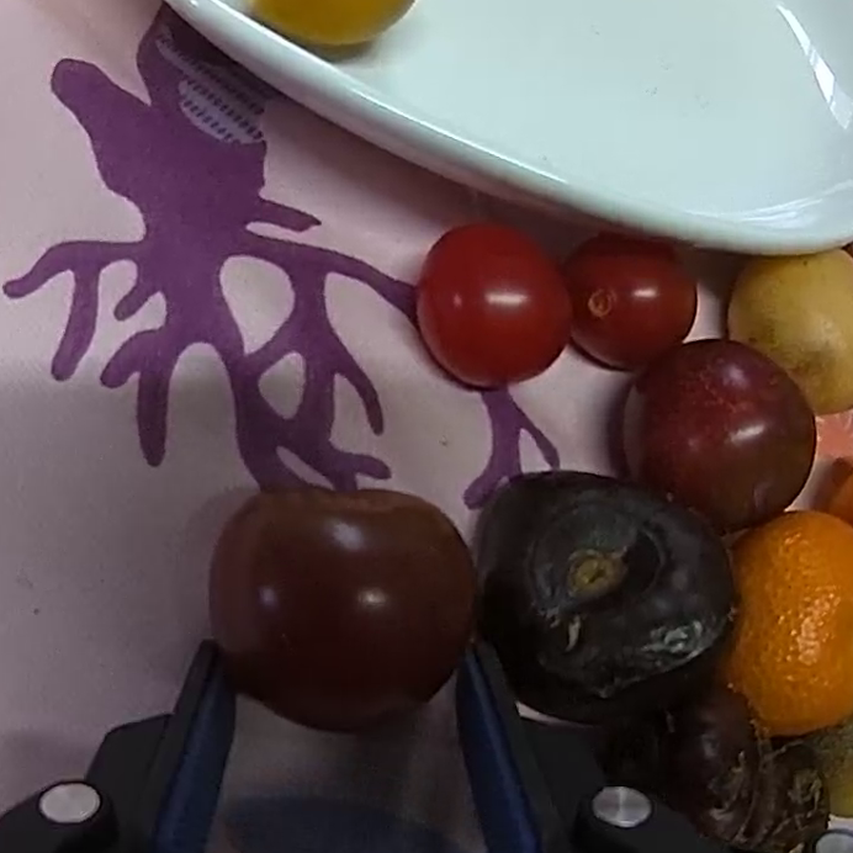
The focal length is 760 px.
1. Would denying that the yellow fruit @ (811, 329) is to the right of the dark purple fruit @ (602, 593) be a mistake?
Yes.
2. After applying np.flipud to the image, which would appear higher, the dark purple fruit @ (602, 593) or the yellow fruit @ (811, 329)?
The dark purple fruit.
3. Of the dark purple fruit @ (602, 593) or the yellow fruit @ (811, 329), which one would someone be wrong to call the one on the left in this photo?
The yellow fruit.
4. If you stood opposite the camera facing the lens, which side is the white oval plate @ (651, 56) on, right or left?
Left.
5. In pixel coordinates with the origin at the top-left and y increasing downward, which has the larger y value: the dark purple fruit @ (602, 593) or the yellow fruit @ (811, 329)?
The dark purple fruit.
